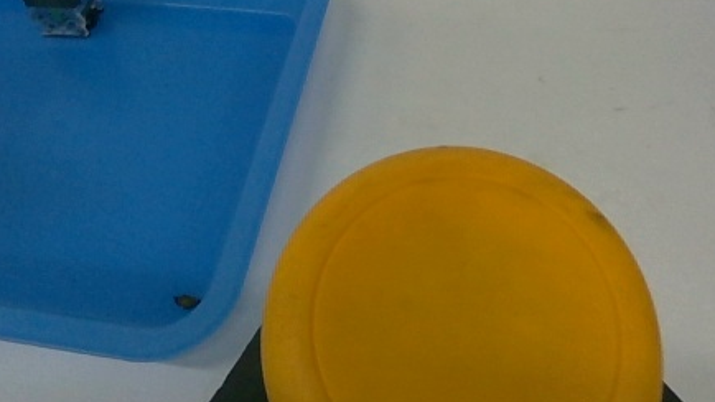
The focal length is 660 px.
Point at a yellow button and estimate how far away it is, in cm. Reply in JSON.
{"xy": [462, 325], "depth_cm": 6.3}
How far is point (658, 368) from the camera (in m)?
0.064
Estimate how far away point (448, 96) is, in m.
0.385
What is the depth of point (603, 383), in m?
0.062
